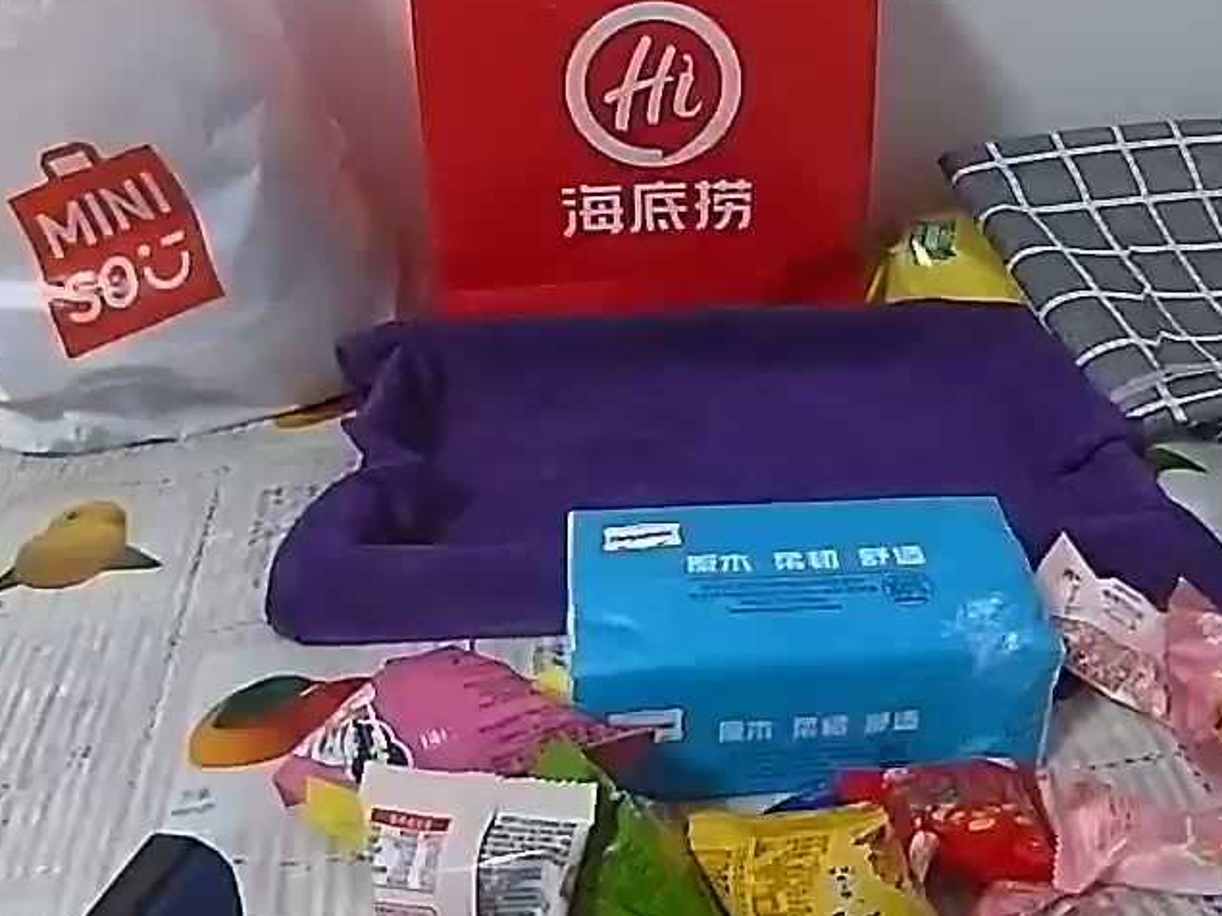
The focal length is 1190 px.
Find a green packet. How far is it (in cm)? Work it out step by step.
Location: (643, 905)
Opposite edges: (578, 903), (678, 843)
Size in pixels = √((678 - 578)² + (903 - 843)²) = 117 px
Real size ≈ 3.1 cm
Depth = focal length · real size / size in pixels = 1190 · 3.1 / 117 = 31.5 cm
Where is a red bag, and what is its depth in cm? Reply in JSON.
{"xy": [643, 27], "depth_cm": 52.2}
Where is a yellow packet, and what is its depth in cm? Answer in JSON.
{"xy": [826, 905], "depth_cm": 27.5}
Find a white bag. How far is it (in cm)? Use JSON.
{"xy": [77, 124], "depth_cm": 44.7}
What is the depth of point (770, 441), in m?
0.56
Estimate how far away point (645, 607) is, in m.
0.36
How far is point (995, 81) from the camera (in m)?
0.69
